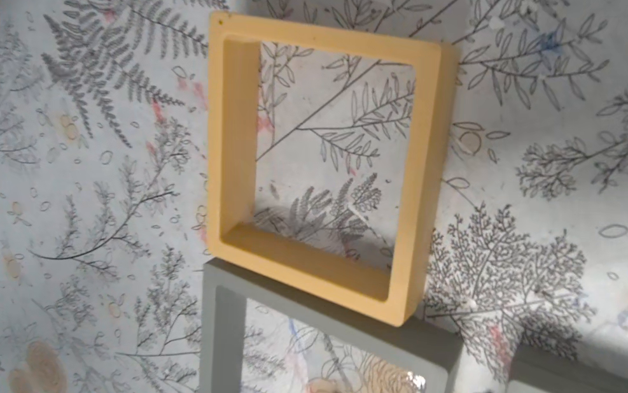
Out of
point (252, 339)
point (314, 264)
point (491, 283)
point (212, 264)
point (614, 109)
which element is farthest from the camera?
point (252, 339)

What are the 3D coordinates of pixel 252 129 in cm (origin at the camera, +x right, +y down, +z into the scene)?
(-2.3, -2.6, 18.5)

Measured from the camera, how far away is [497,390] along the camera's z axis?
0.499 feet

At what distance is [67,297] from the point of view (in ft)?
0.978

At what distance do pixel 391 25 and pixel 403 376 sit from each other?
0.421 ft

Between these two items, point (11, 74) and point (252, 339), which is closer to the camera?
point (252, 339)

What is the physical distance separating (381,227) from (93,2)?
0.171 meters

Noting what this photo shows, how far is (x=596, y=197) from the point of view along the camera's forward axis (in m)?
0.118

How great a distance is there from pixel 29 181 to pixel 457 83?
261 mm

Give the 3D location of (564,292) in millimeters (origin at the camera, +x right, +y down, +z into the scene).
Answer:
(84, 30, 130)

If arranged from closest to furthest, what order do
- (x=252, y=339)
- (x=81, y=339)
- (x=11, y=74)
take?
1. (x=252, y=339)
2. (x=11, y=74)
3. (x=81, y=339)

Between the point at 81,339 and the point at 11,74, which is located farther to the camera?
the point at 81,339

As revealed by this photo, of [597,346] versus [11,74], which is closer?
[597,346]

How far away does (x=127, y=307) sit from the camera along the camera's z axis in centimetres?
26.8

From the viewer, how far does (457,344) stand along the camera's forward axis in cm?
15.2

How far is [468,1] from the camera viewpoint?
127 mm

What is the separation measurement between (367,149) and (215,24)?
0.221 feet

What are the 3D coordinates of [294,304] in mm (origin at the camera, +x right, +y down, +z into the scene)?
(-5, 38, 172)

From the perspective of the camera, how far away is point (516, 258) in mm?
137

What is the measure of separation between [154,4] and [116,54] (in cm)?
3.5

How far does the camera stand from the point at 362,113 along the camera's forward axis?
0.158m

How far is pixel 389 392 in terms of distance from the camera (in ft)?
0.592

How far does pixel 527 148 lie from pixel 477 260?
0.137ft
